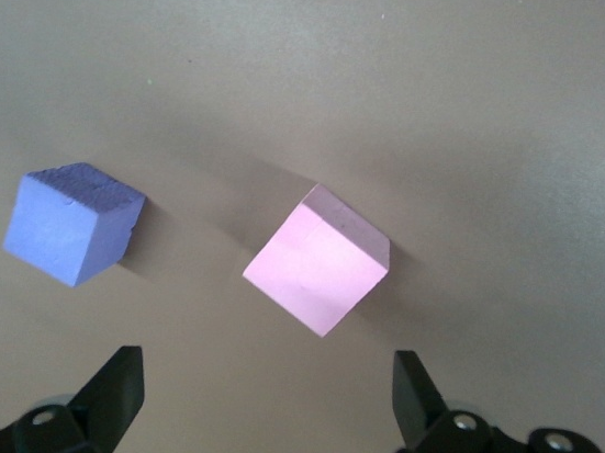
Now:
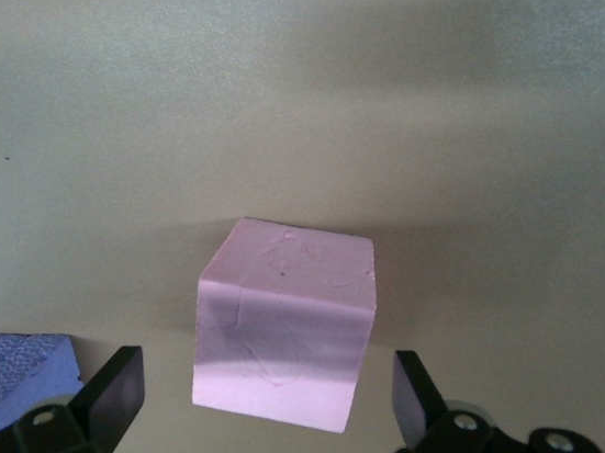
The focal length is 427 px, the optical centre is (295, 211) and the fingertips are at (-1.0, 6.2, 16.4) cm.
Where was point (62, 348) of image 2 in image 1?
[139, 201]
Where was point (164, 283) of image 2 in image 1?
[239, 196]
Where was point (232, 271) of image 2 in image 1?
[317, 208]
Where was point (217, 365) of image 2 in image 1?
[275, 259]
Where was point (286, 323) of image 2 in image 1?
[334, 254]
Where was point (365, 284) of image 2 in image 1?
[384, 257]
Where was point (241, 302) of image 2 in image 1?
[316, 227]
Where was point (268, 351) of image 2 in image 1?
[311, 265]
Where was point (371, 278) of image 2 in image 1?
[387, 256]
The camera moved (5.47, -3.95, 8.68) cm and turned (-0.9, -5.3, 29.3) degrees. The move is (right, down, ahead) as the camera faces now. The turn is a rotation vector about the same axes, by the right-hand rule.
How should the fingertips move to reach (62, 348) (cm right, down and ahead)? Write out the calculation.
In image 1: (139, 201)
Lens distortion: small
Corrected for the turn = (139, 201) rotated by (0.9, 5.3, -29.3) degrees = (194, 261)
Shift in x = 194 - 62 = 132 px
Pixels from centre = 194 - 295 = -101 px
Depth = (focal length × move right - pixels from centre × move ahead) / shift = (427 × 5.47 - (-101) × 8.68) / 132 = (2335.69 - (-876.68)) / 132 = 3212.37 / 132 = 24.3 cm
Right of the camera ≈ -13.4 cm
Down from the camera ≈ 7.9 cm
From the fingertips = (right, down, depth) - fingertips = (-13.4, 7.9, 24.3) - (-1.0, 6.2, 16.4) = (-12.4, 1.7, 7.9) cm
Between the fingers? no
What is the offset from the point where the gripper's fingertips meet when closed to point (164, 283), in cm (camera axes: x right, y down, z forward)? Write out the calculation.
In image 1: (239, 196)
Lens distortion: small
Corrected for the turn = (239, 196) rotated by (0.9, 5.3, -29.3) degrees = (275, 209)
Shift in x = 275 - 164 = 111 px
Pixels from centre = 275 - 295 = -20 px
Depth = (focal length × move right - pixels from centre × move ahead) / shift = (427 × 5.47 - (-20) × 8.68) / 111 = (2335.69 - (-173.6)) / 111 = 2509.29 / 111 = 22.6 cm
Right of the camera = (x - centre x) × depth / focal length = (164 - 295) × 22.6 / 427 = -6.9 cm
Down from the camera = (y - centre y) × depth / focal length = (283 - 211) × 22.6 / 427 = 3.8 cm
From the fingertips = (right, down, depth) - fingertips = (-6.9, 3.8, 22.6) - (-1.0, 6.2, 16.4) = (-5.9, -2.4, 6.2) cm
Between the fingers? no
